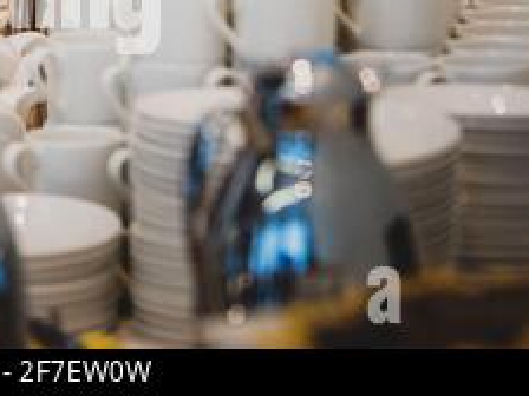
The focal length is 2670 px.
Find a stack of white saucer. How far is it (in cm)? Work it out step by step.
Pixel: (166, 210)
Edge pixels: (157, 340), (173, 93)
Size in pixels = sqrt((173 - 157)^2 + (340 - 93)^2) = 248 px
True size: about 18.7 cm
Distance = focal length * true size / size in pixels = 2670 * 18.7 / 248 = 201.3 cm
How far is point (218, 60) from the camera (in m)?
2.189
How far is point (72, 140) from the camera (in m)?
2.153
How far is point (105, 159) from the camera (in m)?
2.122
